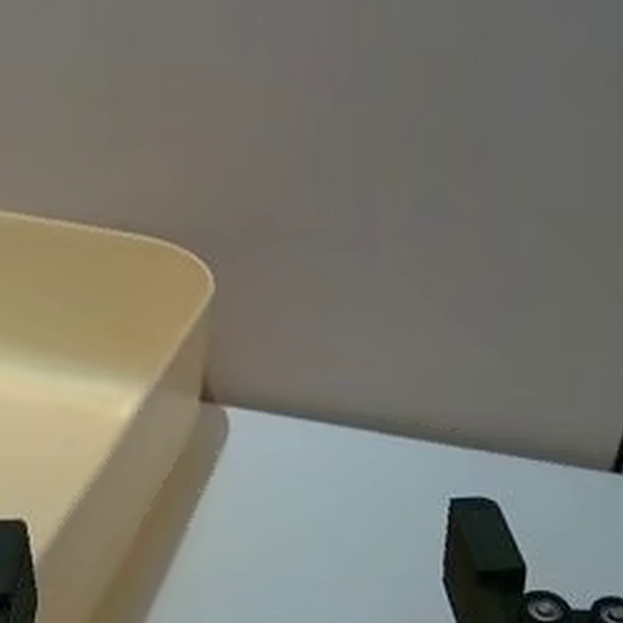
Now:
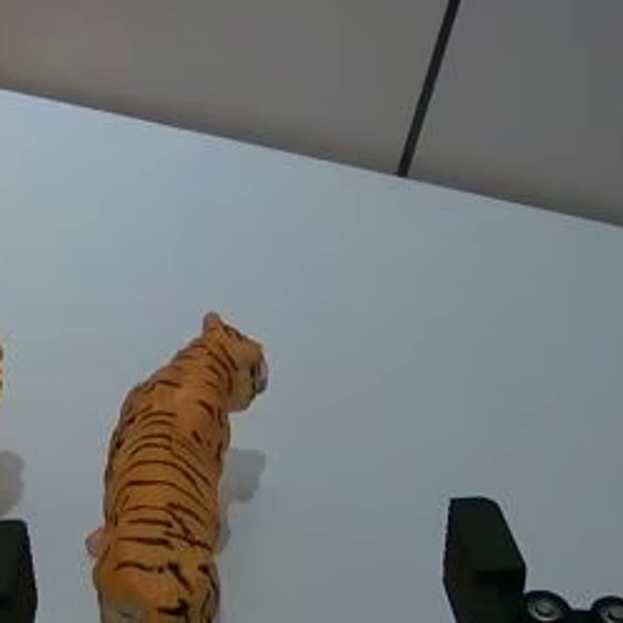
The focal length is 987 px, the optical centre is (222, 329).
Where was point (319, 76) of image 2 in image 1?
[535, 390]
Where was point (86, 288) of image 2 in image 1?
[359, 612]
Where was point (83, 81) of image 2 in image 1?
[320, 399]
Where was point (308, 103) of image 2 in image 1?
[526, 413]
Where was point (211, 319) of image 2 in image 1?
out of view
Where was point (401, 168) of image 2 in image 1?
[616, 466]
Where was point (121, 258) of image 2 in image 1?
[383, 579]
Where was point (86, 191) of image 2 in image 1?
[341, 511]
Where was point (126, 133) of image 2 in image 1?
[364, 449]
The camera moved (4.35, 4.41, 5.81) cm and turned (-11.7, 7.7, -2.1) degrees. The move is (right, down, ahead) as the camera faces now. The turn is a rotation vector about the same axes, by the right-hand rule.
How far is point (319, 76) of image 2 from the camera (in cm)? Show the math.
In image 1: (535, 390)
Lens distortion: small
Without the rotation = (535, 390) rotated by (11.7, -7.7, 2.1) degrees = (397, 197)
Parallax in y = 197 − 76 = 121 px
Pixels from centre = 197 − 329 = -132 px
Depth = (focal length × move down − pixels from centre × move ahead) ÷ parallax = (987 × 4.41 − (-132) × 5.81) ÷ 121 = (4352.67 − (-766.92)) ÷ 121 = 5119.59 ÷ 121 = 42.3 cm
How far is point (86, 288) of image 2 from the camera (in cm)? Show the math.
In image 1: (359, 612)
Lens distortion: small
Without the rotation = (359, 612) rotated by (11.7, -7.7, 2.1) degrees = (216, 404)
Parallax in x = 216 − 86 = 130 px
Pixels from centre = 216 − 222 = -6 px
Depth = (focal length × move right − pixels from centre × move ahead) ÷ parallax = (987 × 4.35 − (-6) × 5.81) ÷ 130 = (4293.45 − (-34.86)) ÷ 130 = 4328.31 ÷ 130 = 33.3 cm
